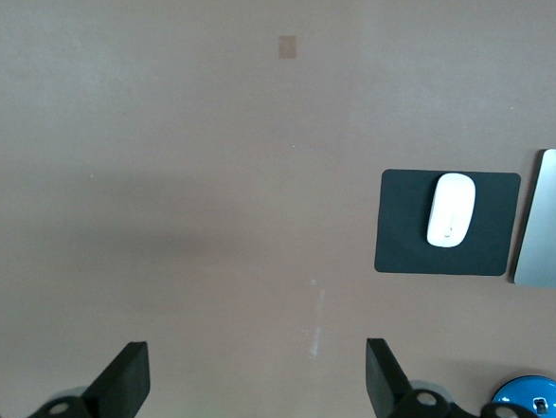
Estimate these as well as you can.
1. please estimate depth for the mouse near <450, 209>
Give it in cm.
Roughly 53.4 cm from the viewpoint.
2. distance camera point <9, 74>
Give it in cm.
It's 52.7 cm away.
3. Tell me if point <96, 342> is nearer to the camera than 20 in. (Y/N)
N
